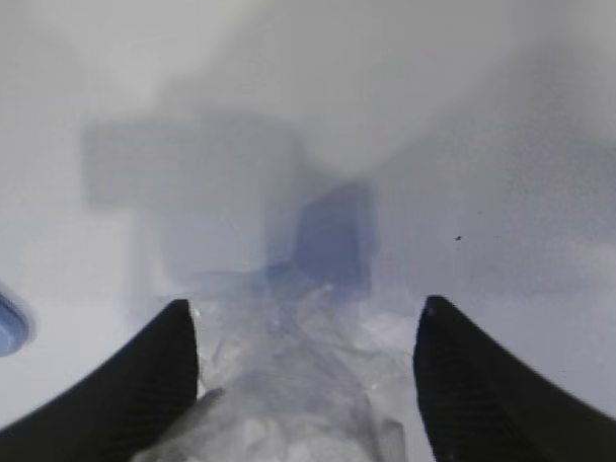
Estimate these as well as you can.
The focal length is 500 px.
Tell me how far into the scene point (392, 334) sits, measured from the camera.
0.147 m.
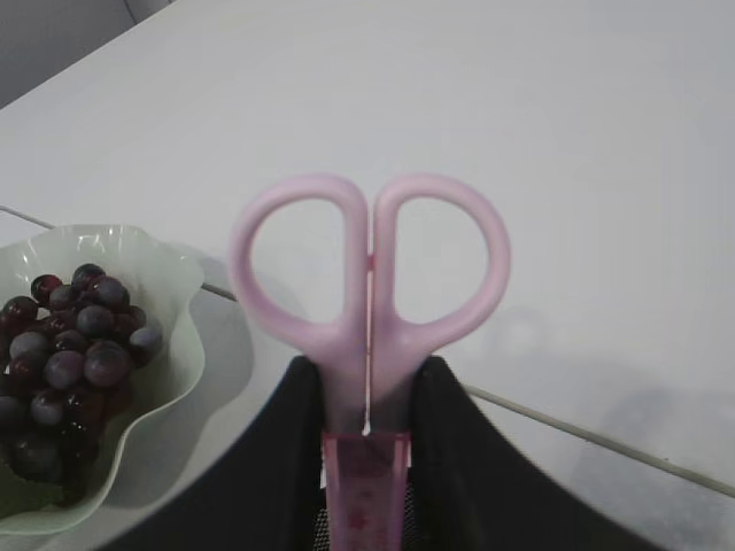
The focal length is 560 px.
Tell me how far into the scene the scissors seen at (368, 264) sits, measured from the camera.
0.104 m.
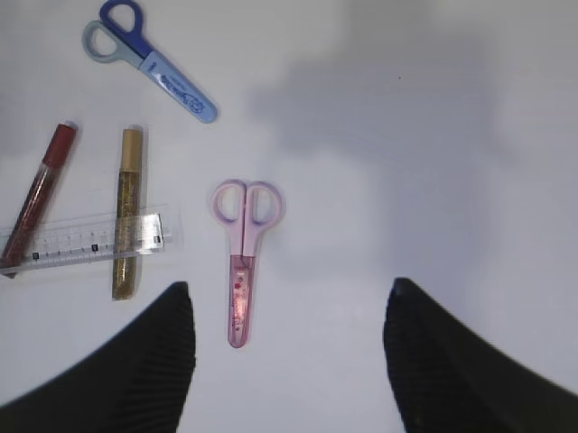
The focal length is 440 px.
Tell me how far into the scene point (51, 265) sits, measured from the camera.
0.348 m.
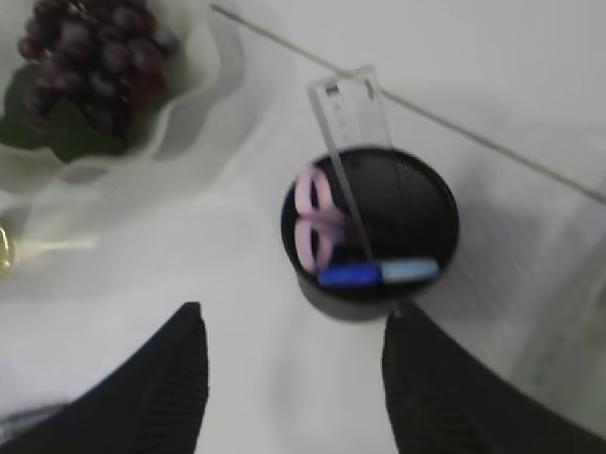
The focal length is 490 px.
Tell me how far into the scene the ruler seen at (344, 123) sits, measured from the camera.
0.221 m.
